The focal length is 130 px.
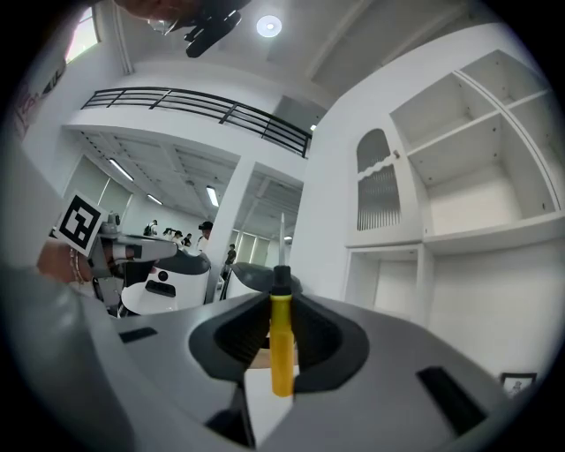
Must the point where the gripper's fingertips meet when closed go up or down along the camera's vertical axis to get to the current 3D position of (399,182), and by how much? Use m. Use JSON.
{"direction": "up", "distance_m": 0.205}

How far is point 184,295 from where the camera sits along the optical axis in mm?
581

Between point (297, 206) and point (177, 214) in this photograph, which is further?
point (177, 214)

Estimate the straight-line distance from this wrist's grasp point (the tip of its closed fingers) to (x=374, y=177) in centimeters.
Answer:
58.2

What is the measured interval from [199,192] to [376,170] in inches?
162.91

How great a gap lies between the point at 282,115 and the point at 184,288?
4.272m

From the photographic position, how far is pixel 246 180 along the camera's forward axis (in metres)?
1.601

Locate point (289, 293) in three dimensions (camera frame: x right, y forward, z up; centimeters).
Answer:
(0.3, 10.2, -5.4)

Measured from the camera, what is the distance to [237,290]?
0.734 meters

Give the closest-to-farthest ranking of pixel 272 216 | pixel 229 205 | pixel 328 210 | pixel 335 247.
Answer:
pixel 335 247
pixel 328 210
pixel 229 205
pixel 272 216

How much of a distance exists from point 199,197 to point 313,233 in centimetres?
395.0

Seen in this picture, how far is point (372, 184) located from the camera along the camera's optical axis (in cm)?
47.3

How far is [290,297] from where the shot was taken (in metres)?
0.100

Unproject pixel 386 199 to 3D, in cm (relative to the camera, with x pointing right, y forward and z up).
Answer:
(35.8, 40.0, 9.9)

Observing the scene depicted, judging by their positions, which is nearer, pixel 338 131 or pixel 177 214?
pixel 338 131

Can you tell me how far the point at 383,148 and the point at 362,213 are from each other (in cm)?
30.4

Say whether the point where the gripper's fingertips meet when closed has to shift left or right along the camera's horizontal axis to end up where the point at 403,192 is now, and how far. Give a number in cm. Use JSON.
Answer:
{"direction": "right", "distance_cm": 39.0}

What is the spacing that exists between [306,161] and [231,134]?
1237 millimetres

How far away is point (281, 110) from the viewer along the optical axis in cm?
294.4

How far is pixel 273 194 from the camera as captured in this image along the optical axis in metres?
2.972

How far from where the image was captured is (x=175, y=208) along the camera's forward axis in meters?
4.746

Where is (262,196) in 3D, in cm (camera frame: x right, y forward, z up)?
(-51.2, 295.6, 69.4)

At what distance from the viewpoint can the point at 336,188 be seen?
44.38 inches

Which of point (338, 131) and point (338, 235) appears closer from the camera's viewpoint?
point (338, 235)

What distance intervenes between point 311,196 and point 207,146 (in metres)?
1.533

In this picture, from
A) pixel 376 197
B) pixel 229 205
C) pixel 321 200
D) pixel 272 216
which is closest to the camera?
pixel 376 197

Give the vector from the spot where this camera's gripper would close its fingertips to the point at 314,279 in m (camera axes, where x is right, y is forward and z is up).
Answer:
(0.251, 0.936, -0.381)
